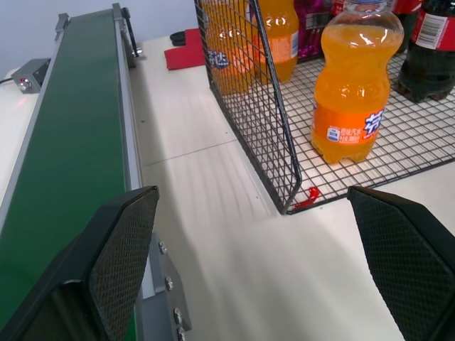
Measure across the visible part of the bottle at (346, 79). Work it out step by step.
Real span ≈ 5.8 cm
Endpoints: (320, 73), (389, 89)
Span in the image = sqrt((389 - 320)^2 + (89 - 73)^2) = 71 px
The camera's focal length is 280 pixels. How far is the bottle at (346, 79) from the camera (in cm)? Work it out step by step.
Depth = focal length * real span / span in the image = 280 * 5.8 / 71 = 22.9 cm
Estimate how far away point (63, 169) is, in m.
0.216
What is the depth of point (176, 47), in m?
0.527
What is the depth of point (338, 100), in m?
0.236
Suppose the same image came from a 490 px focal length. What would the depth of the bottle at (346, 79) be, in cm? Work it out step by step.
Depth = focal length * real span / span in the image = 490 * 5.8 / 71 = 40.0 cm
